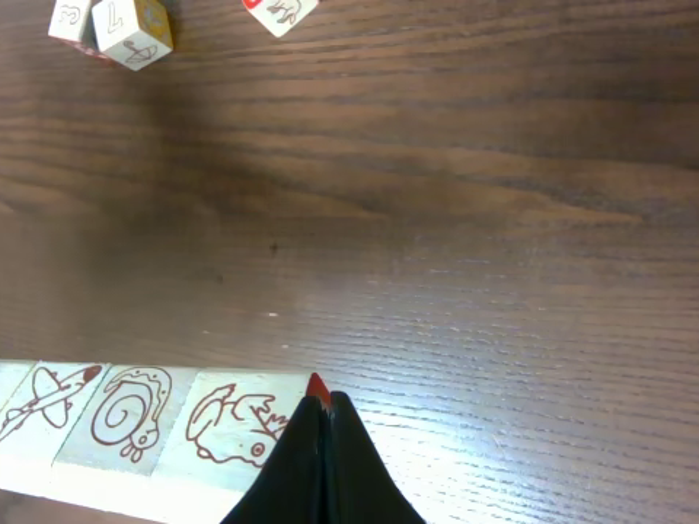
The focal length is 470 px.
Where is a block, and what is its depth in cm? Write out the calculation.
Pixel: (130, 21)
Opposite edges: (96, 39), (168, 27)
Apparent size = √((168 − 96)² + (39 − 27)²) = 73 px
Real size ≈ 4.0 cm
Distance = focal length × real size ÷ apparent size = 470 × 4.0 ÷ 73 = 25.8 cm
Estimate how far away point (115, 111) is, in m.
0.297
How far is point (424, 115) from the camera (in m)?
0.218
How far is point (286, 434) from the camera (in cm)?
7.6
